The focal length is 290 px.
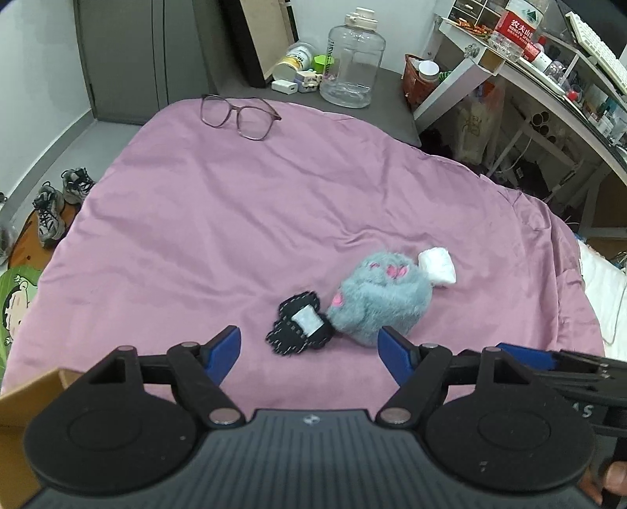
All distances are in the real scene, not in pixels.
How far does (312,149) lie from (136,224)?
0.262 metres

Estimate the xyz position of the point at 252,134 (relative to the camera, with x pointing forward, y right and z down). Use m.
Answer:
(0.400, -0.087, -0.188)

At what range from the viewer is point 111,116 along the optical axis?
3.464 feet

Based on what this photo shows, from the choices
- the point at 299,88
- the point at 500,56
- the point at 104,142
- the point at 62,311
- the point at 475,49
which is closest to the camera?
the point at 62,311

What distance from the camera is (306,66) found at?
61.2cm

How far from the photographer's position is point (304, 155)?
1.297ft

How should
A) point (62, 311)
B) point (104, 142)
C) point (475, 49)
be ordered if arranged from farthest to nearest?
1. point (104, 142)
2. point (475, 49)
3. point (62, 311)

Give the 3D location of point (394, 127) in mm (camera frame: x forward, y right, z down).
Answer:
(558, 179, -286)

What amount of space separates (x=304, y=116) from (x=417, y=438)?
0.474 meters

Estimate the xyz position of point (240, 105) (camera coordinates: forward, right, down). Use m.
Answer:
(0.411, -0.113, -0.249)

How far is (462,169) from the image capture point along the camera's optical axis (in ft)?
1.475

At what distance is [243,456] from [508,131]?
0.981 meters

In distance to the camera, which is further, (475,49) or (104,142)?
(104,142)

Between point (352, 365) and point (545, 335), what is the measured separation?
0.967ft

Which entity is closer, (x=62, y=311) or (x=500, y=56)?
(x=62, y=311)

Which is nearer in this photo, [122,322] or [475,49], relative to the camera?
[122,322]

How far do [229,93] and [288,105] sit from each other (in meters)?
0.182

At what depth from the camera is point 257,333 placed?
0.879 feet

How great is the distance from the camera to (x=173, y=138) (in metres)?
0.373

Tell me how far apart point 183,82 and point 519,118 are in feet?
3.901

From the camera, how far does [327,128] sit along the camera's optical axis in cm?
43.4

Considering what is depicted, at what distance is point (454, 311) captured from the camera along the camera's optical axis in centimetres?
31.1

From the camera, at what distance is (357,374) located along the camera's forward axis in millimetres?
261
